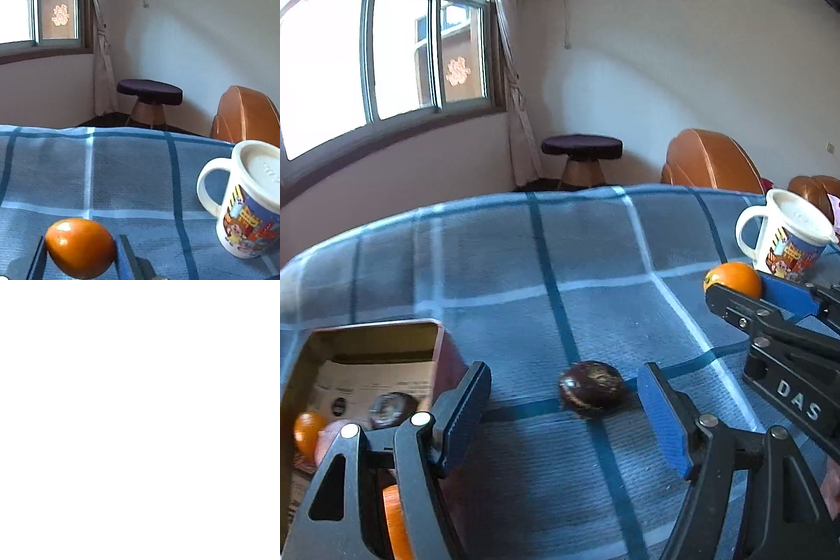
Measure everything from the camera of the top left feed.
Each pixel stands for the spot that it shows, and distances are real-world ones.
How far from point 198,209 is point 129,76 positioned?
2.35 m

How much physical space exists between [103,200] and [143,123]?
1801mm

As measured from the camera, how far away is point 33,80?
1.48 metres

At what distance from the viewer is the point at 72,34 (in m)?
1.98

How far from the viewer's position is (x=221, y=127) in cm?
161.4

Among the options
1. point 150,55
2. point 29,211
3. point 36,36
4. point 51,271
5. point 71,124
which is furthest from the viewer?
point 150,55

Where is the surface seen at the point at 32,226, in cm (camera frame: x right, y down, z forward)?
(-10.6, 8.6, 18.2)

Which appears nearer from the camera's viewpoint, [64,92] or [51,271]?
[51,271]

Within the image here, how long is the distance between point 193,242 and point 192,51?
2252 mm

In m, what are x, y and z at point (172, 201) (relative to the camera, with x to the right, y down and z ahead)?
(0.040, 0.070, 0.243)

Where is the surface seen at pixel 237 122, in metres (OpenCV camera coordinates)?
(0.552, -0.122, 1.118)

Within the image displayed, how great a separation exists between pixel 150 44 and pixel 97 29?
1.905ft

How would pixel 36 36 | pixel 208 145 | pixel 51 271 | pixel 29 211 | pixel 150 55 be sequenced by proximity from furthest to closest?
pixel 150 55, pixel 36 36, pixel 208 145, pixel 29 211, pixel 51 271

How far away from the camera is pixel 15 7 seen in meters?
1.23

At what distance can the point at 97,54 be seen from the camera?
7.146ft

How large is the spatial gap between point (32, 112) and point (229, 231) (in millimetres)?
1659

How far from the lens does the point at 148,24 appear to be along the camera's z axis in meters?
2.15

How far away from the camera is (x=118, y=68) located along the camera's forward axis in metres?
2.44

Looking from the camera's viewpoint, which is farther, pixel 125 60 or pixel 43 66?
pixel 125 60

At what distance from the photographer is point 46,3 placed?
1.53 meters

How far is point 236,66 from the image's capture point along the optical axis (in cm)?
200.8

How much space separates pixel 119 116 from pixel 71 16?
1.27 metres

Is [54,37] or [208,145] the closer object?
[208,145]
